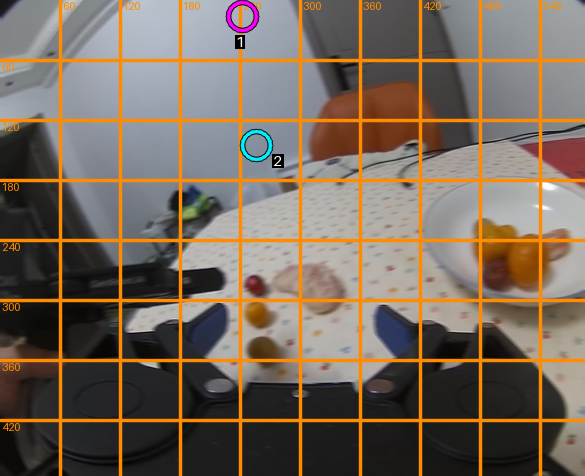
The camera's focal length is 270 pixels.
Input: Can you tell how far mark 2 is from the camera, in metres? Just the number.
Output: 1.73
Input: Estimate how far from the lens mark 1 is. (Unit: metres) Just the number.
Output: 1.25
